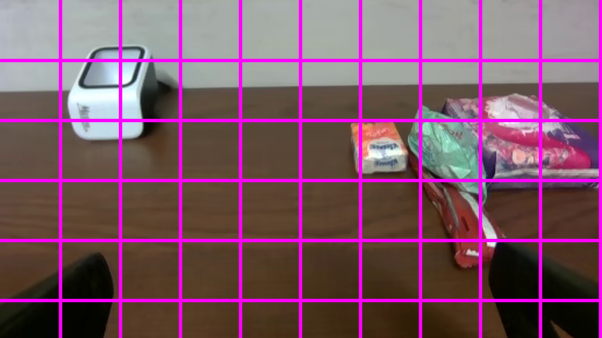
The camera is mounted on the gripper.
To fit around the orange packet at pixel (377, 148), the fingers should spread 5.3 cm.
